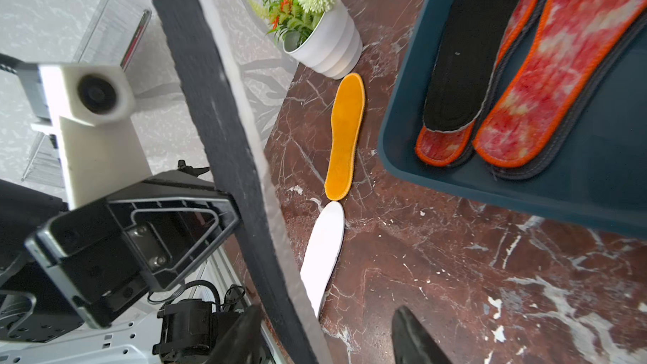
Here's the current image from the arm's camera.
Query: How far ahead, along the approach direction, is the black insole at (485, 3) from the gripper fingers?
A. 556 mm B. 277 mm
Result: B
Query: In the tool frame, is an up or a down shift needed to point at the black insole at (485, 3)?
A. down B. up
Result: B
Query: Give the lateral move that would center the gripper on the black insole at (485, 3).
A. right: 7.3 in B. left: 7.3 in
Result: A
